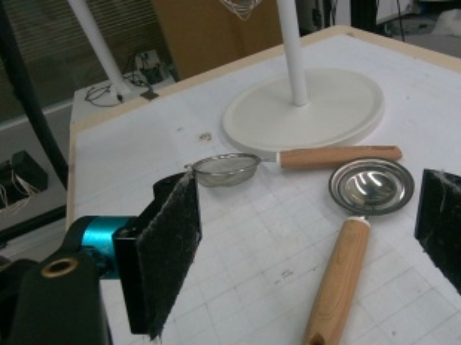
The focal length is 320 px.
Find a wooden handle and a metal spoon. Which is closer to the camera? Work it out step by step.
Wooden handle: at (335, 295), depth ≈ 20.6 cm
Metal spoon: at (372, 185), depth ≈ 28.2 cm
Compare the depths: 20.6 < 28.2
Answer: wooden handle
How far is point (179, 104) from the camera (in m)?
0.517
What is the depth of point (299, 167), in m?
0.318
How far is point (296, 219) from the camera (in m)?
0.284
